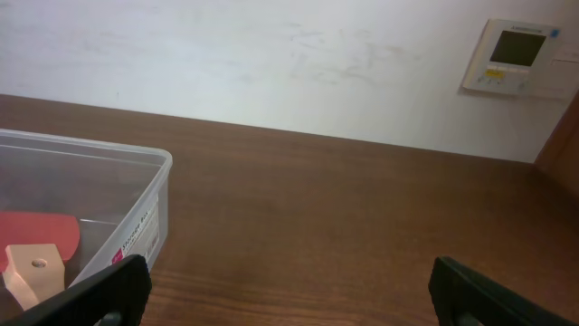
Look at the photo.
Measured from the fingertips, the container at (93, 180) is 291 millimeters away.
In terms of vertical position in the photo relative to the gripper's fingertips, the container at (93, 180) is further up.
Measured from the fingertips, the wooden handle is 248 millimeters away.
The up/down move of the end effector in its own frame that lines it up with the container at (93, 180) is 73 millimeters down.
